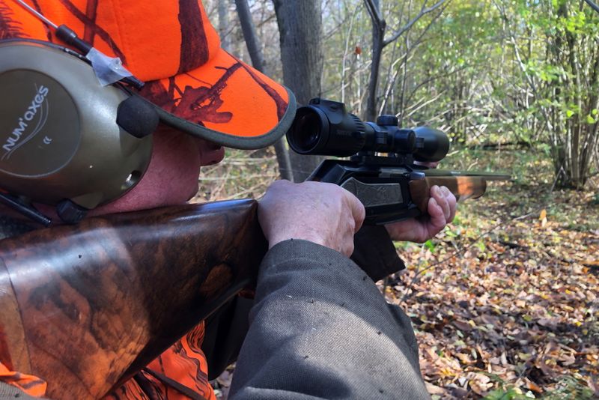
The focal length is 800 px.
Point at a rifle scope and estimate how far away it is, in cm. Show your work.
Location: (359, 134)
Edge pixels: (291, 125), (448, 146)
Span in the image = sqrt((448 - 291)^2 + (146 - 125)^2) = 158 px
Real span ≈ 16.2 cm
Distance = focal length * real span / span in the image = 800 * 16.2 / 158 = 82.0 cm
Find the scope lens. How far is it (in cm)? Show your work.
Location: (306, 131)
Edge pixels: (302, 150), (311, 112)
Span in the image = sqrt((311 - 302)^2 + (150 - 112)^2) = 39 px
Real span ≈ 3.9 cm
Distance = focal length * real span / span in the image = 800 * 3.9 / 39 = 80.0 cm
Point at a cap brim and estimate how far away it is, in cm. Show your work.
Location: (225, 103)
Edge pixels: (141, 90), (294, 114)
Span in the image = sqrt((294 - 141)^2 + (114 - 90)^2) = 155 px
Real span ≈ 12.5 cm
Distance = focal length * real span / span in the image = 800 * 12.5 / 155 = 64.5 cm
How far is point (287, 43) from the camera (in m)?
1.20
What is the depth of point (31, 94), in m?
0.56
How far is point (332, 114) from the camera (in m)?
0.79
